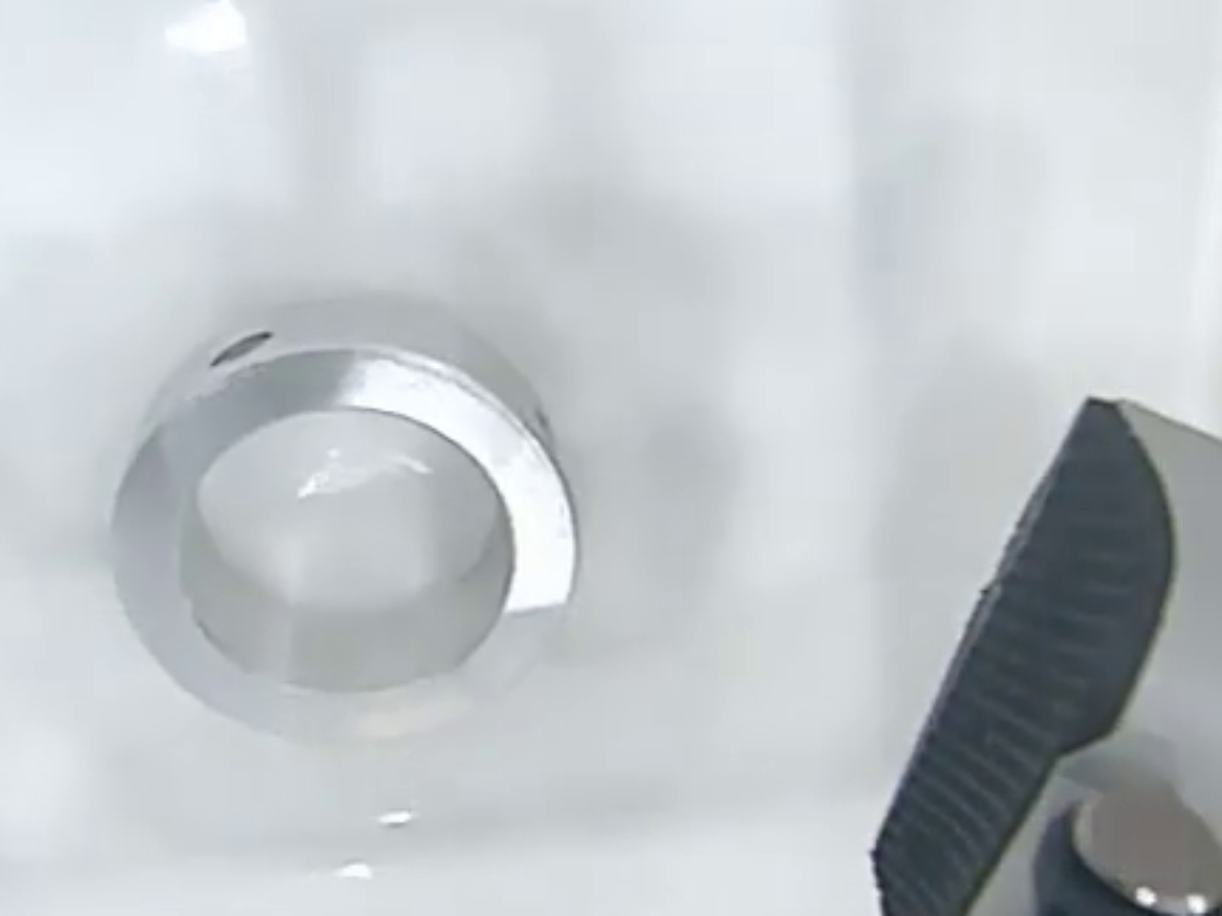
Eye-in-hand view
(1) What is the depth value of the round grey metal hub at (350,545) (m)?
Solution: 0.163 m.
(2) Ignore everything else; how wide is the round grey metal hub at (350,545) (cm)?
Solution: 5.4 cm.
